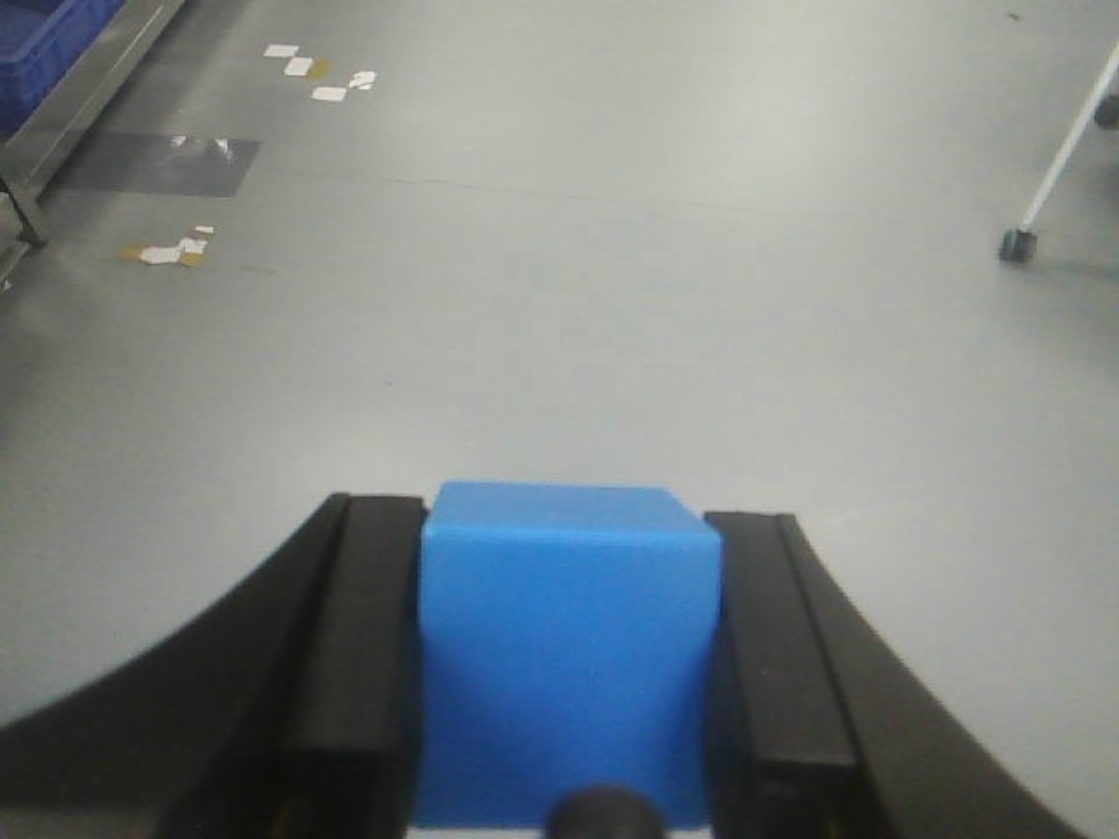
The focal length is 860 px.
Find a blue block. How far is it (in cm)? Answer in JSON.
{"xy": [569, 649], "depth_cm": 9.4}
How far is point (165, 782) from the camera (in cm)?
6.1
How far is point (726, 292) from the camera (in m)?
1.240
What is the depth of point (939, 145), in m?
2.447
